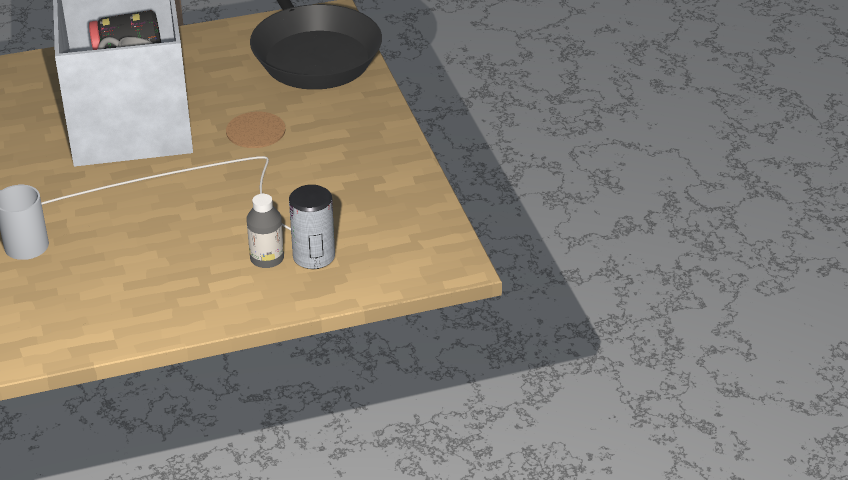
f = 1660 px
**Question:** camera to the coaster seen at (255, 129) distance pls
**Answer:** The coaster seen at (255, 129) appears at a camera distance of 2.87 m.

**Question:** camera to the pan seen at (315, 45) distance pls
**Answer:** The pan seen at (315, 45) appears at a camera distance of 3.07 m.

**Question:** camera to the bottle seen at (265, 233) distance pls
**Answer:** The bottle seen at (265, 233) appears at a camera distance of 2.55 m.

